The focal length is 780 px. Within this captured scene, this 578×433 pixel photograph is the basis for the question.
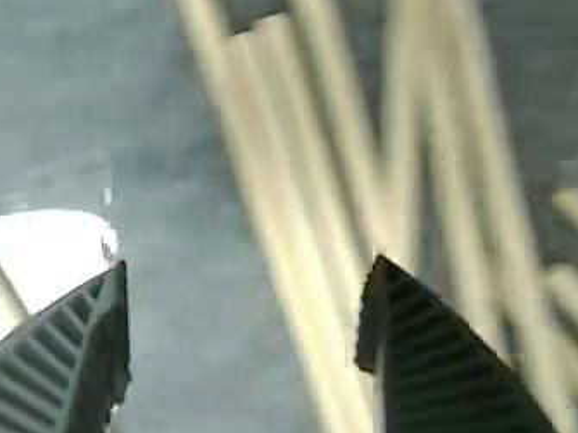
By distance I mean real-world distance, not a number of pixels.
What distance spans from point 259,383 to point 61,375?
83 millimetres

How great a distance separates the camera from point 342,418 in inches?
6.91

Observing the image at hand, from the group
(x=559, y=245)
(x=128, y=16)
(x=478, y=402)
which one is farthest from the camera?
(x=559, y=245)

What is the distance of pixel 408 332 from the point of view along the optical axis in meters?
0.110

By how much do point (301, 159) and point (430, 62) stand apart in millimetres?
32

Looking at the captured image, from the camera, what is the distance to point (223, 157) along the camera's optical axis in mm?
163

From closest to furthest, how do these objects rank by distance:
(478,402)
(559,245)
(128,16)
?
(478,402) → (128,16) → (559,245)

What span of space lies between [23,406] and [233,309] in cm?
8.1

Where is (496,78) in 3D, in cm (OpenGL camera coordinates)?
(4.2, 2.8, -16.3)

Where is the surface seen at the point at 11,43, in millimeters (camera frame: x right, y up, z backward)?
(-57, 35, -152)

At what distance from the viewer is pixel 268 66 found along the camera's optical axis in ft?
0.515

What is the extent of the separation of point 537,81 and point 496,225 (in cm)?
3.0

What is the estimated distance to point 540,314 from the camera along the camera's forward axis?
0.174 m

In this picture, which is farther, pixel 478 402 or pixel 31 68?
pixel 31 68

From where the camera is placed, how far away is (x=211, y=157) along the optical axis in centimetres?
16.2

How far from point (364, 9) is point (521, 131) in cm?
4.1

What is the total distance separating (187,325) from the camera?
0.564 feet

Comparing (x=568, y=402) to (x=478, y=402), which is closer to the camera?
(x=478, y=402)

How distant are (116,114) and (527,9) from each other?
0.085 m

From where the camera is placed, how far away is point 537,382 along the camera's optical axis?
7.03 inches

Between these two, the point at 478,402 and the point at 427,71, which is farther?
the point at 427,71

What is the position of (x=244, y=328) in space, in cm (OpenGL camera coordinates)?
(-1.0, -2.5, -17.3)

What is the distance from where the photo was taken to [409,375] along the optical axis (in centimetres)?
10.2
